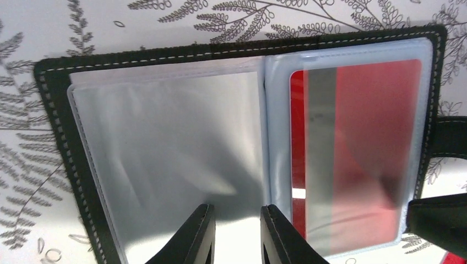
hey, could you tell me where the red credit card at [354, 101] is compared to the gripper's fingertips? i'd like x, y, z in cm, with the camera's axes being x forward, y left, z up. (-0.2, -4.5, 4.6)
